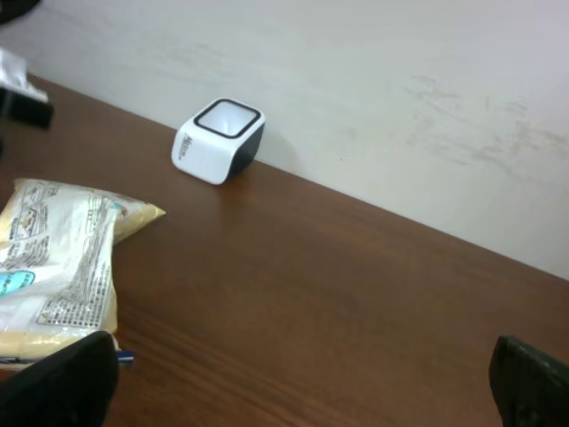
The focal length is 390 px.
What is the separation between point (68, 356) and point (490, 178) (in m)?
0.597

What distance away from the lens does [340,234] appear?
0.515 m

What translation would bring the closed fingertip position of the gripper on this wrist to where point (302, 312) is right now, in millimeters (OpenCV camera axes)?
(14, 60, 273)

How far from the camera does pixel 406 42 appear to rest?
52.2cm

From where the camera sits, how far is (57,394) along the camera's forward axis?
0.247ft

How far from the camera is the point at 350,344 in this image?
345 mm

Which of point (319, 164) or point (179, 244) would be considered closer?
point (179, 244)

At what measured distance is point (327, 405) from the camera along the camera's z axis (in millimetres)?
286

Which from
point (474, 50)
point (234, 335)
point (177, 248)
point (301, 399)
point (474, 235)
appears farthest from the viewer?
point (474, 235)

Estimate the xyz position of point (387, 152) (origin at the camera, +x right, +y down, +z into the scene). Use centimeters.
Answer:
(16.0, -9.5, 59.0)

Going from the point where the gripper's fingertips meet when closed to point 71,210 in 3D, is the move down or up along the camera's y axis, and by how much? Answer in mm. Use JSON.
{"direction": "up", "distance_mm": 37}

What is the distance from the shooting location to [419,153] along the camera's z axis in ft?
1.888

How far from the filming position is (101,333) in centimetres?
9.2

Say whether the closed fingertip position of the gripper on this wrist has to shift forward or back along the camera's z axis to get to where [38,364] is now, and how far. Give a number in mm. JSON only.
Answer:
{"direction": "back", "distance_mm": 19}

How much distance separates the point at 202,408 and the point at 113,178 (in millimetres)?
328

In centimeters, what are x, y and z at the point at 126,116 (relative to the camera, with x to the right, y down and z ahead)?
(-27.4, -16.8, 67.8)

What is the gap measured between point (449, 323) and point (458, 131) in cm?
28.4

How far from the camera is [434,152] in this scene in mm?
567

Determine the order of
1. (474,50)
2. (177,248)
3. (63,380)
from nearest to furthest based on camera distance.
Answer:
(63,380), (177,248), (474,50)

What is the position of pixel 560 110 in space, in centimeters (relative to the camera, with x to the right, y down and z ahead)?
(37.0, -13.7, 49.4)

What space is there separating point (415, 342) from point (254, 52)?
471 millimetres

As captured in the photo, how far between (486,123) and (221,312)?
44.5 cm

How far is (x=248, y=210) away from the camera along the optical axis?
0.508 metres

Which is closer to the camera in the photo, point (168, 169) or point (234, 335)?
point (234, 335)

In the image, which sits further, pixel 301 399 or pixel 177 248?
pixel 177 248

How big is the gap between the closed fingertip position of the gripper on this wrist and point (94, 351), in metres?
0.047

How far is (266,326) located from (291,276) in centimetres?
8.0
